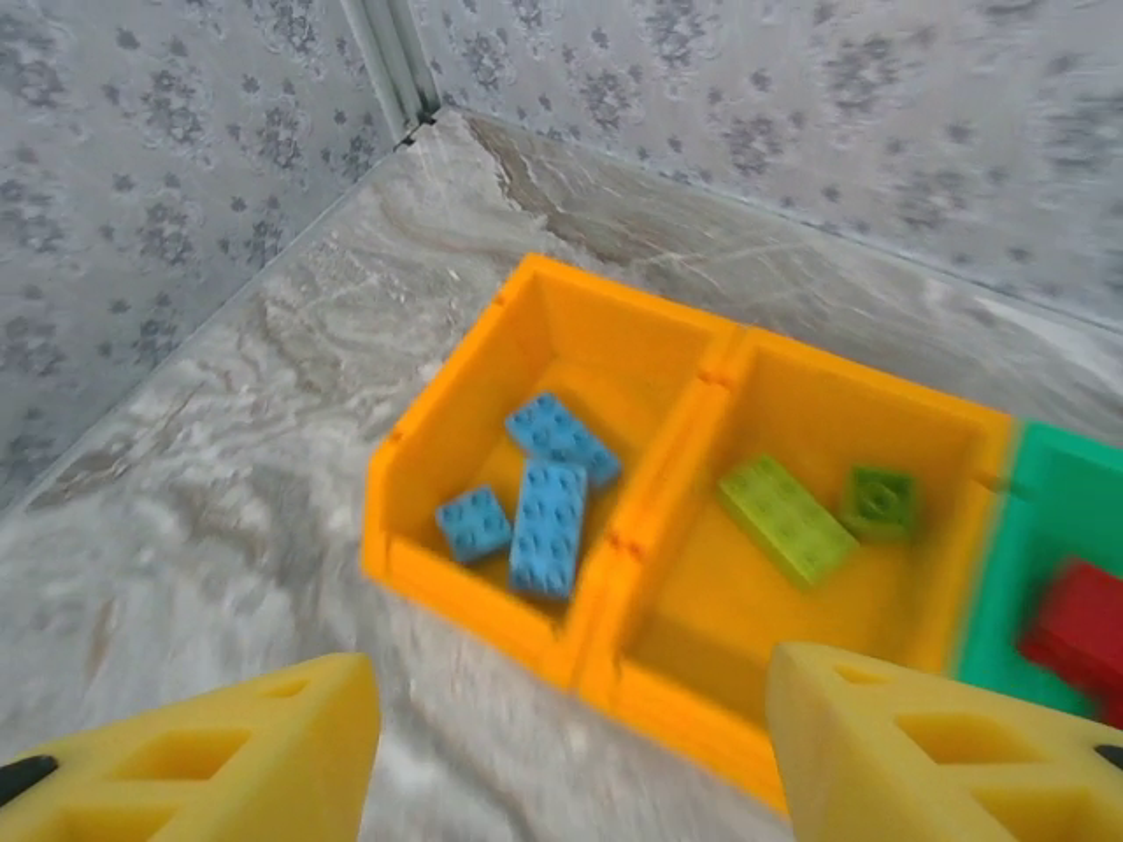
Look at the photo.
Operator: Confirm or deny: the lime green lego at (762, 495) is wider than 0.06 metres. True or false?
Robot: false
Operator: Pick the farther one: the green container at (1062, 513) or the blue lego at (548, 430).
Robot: the blue lego
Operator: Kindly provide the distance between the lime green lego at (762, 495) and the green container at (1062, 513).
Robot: 0.127 metres
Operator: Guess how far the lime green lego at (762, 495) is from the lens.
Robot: 0.337 metres
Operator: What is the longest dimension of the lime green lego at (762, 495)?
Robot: 0.064 metres
